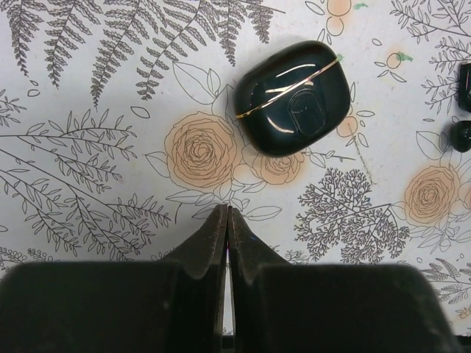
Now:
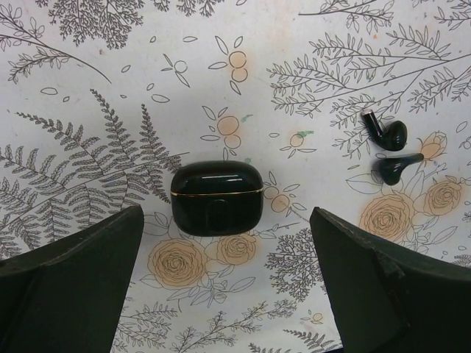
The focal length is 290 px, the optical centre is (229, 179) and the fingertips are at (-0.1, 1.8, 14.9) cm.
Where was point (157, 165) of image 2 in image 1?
[242, 9]
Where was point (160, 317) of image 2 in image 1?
[146, 220]
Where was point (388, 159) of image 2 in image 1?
[467, 122]
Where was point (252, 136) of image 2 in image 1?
[356, 31]
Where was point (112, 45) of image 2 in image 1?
out of view
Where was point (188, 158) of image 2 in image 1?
[281, 21]
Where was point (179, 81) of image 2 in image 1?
out of view
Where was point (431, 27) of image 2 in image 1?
out of view
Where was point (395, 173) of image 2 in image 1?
[467, 141]
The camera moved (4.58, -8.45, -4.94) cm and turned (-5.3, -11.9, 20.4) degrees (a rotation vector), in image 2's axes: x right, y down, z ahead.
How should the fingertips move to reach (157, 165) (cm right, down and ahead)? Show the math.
Match in image 1: (242, 9)
Lens distortion: small
Without the rotation = (242, 9) rotated by (5.3, 11.9, -20.4) degrees = (235, -35)
Parallax in y = -35 - 165 = -200 px
Pixels from centre = -35 - 179 = -214 px
Depth = (focal length * move down - pixels from centre * move ahead) / parallax = (290 * (-8.45) - (-214) * (-4.94)) / (-200) = (-2450.5 - 1057.16) / (-200) = -3507.66 / (-200) = 17.5 cm
Right of the camera = (x - centre x) * depth / focal length = (157 - 229) * 17.5 / 290 = -4.3 cm
Down from the camera = (y - centre y) * depth / focal length = (165 - 179) * 17.5 / 290 = -0.8 cm
From the fingertips = (right, down, depth) - fingertips = (-4.3, -0.8, 17.5) - (-0.1, 1.8, 14.9) = (-4.2, -2.6, 2.6) cm
Would closing now pinch that exact spot? no
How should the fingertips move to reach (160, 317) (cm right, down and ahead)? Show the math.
Match in image 1: (146, 220)
Lens distortion: small
Without the rotation = (146, 220) rotated by (5.3, 11.9, -20.4) degrees = (222, 207)
Parallax in y = 207 - 317 = -110 px
Pixels from centre = 207 - 179 = 28 px
Depth = (focal length * move down - pixels from centre * move ahead) / parallax = (290 * (-8.45) - 28 * (-4.94)) / (-110) = (-2450.5 - (-138.32)) / (-110) = -2312.18 / (-110) = 21.0 cm
Right of the camera = (x - centre x) * depth / focal length = (160 - 229) * 21.0 / 290 = -5.0 cm
Down from the camera = (y - centre y) * depth / focal length = (317 - 179) * 21.0 / 290 = 10.0 cm
From the fingertips = (right, down, depth) - fingertips = (-5.0, 10.0, 21.0) - (-0.1, 1.8, 14.9) = (-4.9, 8.2, 6.1) cm
Would closing now pinch that exact spot? no
